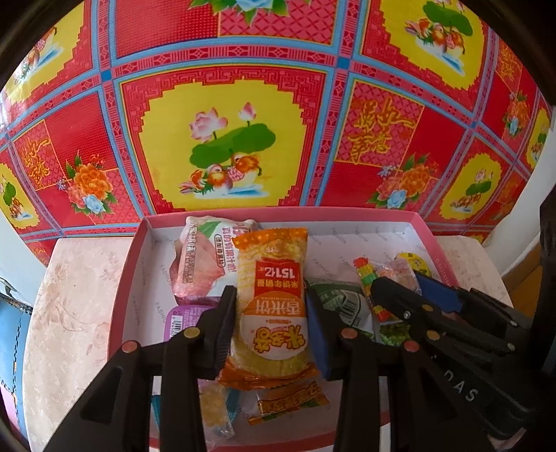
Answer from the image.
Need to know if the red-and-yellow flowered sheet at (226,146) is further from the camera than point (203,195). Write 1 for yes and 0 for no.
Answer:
0
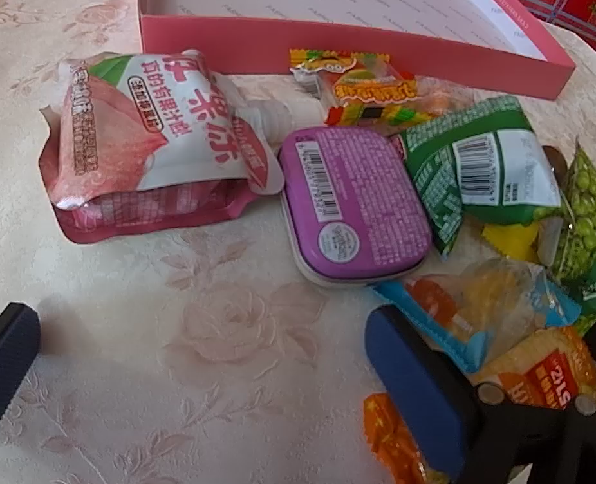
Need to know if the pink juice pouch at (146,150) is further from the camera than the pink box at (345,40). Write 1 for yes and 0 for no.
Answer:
0
